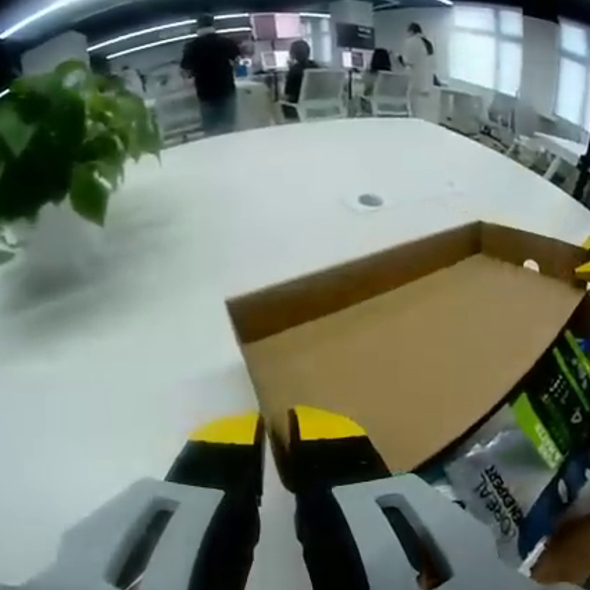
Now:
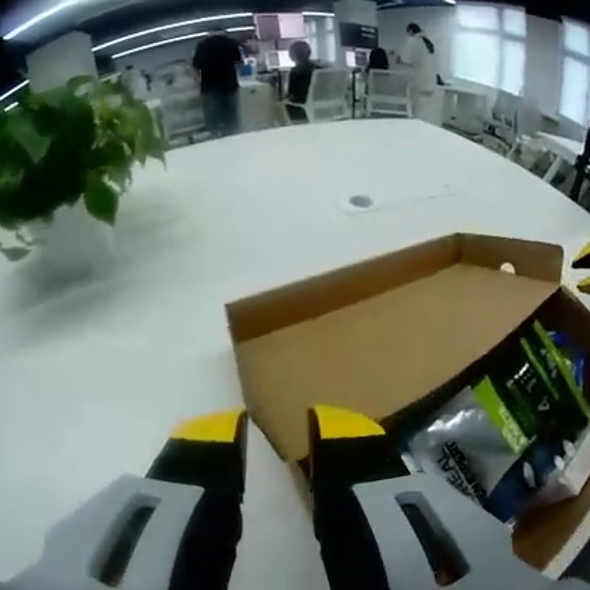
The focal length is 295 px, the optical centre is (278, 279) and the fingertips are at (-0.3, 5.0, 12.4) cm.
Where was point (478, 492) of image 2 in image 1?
[515, 515]
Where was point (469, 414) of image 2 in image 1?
[507, 434]
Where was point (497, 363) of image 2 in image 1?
[533, 377]
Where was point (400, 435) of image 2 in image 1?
[437, 462]
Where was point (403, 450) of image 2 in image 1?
[437, 476]
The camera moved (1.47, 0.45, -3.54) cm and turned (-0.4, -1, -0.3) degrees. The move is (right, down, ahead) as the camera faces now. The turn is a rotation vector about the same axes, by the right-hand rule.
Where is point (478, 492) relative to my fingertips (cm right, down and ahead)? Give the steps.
Same point in image 1: (515, 515)
Lens distortion: too large to triangulate
Depth ≈ 12.4 cm
Right of the camera ≈ 13.6 cm
Down from the camera ≈ 14.4 cm
From the fingertips = (right, down, depth) - fingertips = (13.6, 14.4, 12.4) - (-0.3, 5.0, 12.4) = (13.9, 9.4, 0.0) cm
If I closed now, would that point be between the fingertips? no
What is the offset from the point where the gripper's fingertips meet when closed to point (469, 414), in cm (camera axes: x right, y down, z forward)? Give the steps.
Same point in image 1: (507, 434)
Lens distortion: too large to triangulate
Depth ≈ 16.2 cm
Right of the camera ≈ 13.7 cm
Down from the camera ≈ 9.7 cm
From the fingertips = (right, down, depth) - fingertips = (13.7, 9.7, 16.2) - (-0.3, 5.0, 12.4) = (14.0, 4.7, 3.8) cm
If I closed now, would that point be between the fingertips? no
